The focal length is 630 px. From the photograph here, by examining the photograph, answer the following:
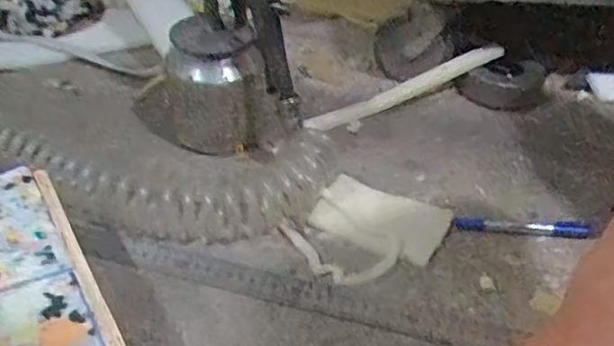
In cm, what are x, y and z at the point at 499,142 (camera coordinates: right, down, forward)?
(22.5, -3.5, 73.8)

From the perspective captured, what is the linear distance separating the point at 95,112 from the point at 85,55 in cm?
13.1

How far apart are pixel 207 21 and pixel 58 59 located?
0.265m

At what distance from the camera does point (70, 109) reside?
0.705 m

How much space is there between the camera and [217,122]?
2.104 ft

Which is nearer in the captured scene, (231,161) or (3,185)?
(3,185)

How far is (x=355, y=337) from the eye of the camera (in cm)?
50.5

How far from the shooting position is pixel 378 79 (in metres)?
0.829

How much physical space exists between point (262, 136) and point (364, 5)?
391mm

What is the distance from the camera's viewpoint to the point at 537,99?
31.91 inches

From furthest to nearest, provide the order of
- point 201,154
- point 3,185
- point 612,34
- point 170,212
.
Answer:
point 612,34 → point 201,154 → point 170,212 → point 3,185

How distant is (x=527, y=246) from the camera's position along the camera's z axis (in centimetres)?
59.8

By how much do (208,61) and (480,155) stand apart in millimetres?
323

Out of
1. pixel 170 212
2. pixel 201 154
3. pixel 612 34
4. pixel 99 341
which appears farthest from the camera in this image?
pixel 612 34

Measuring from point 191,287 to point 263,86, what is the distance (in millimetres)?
216

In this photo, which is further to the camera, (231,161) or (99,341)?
(231,161)

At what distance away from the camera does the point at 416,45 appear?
0.774m

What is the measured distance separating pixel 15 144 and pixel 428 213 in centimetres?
41.6

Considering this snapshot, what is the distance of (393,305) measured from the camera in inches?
20.88

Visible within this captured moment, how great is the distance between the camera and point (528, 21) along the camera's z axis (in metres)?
0.787

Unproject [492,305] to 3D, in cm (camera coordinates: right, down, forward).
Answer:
(15.8, 11.3, 54.0)

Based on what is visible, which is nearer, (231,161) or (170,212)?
(170,212)

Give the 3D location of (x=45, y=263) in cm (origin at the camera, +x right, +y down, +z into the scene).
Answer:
(-17.6, 6.1, 42.4)
